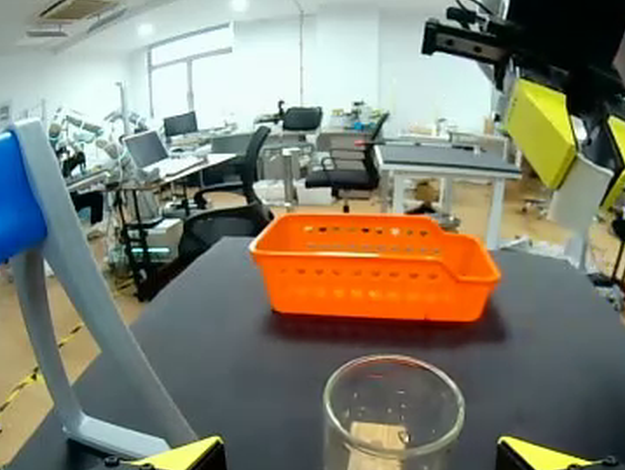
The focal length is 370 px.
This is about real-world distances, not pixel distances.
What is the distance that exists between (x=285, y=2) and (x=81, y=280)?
511.1 centimetres

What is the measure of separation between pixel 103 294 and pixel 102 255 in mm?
3296

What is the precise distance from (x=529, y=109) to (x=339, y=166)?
2982 mm

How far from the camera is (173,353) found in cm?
38.9

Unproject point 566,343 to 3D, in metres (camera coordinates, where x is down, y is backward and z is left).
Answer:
(0.119, -0.355, -0.304)

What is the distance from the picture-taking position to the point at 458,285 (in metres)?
0.39

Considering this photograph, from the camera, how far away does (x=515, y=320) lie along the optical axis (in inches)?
16.15

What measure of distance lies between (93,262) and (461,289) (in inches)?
14.19

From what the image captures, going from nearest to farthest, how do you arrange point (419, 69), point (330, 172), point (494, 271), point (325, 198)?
point (494, 271) → point (330, 172) → point (325, 198) → point (419, 69)

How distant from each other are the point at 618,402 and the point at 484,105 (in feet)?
17.26

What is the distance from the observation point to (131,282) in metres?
2.40

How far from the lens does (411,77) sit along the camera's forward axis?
4.70 m

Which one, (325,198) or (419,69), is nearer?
(325,198)

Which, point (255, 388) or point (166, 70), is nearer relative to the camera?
point (255, 388)

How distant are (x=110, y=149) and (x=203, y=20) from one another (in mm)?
3285

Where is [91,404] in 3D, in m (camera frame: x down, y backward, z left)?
(0.161, -0.310, 0.240)

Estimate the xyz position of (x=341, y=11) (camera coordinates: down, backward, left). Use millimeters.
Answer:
(-3167, -4508, -286)

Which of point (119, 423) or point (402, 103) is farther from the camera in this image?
point (402, 103)

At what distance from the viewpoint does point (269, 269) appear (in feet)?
1.40

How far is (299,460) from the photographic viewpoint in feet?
0.82

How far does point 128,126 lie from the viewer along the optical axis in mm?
2664

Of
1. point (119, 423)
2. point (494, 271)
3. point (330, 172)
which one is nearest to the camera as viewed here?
point (119, 423)

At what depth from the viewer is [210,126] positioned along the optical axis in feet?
18.01
